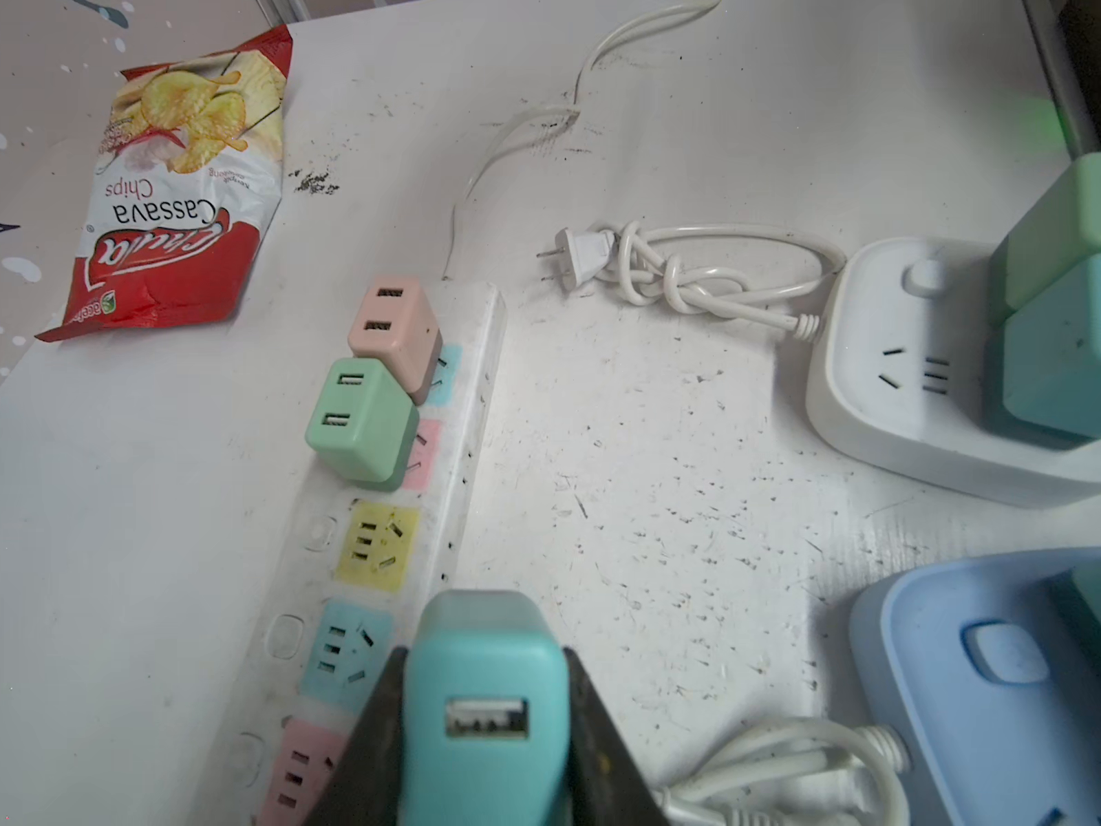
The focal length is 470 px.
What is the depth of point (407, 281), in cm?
21.4
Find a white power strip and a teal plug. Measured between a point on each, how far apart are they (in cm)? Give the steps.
White power strip: pixel (900, 348), depth ≈ 18.7 cm
Teal plug: pixel (487, 721), depth ≈ 7.0 cm
Difference across the image ≈ 18.0 cm
Depth difference = 18.7 - 7.0 = 11.7 cm
Total distance = √(difference across the image² + depth difference²) = √(18.0² + 11.7²) = 21.5 cm
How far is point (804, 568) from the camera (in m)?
0.187
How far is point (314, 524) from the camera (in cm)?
21.9
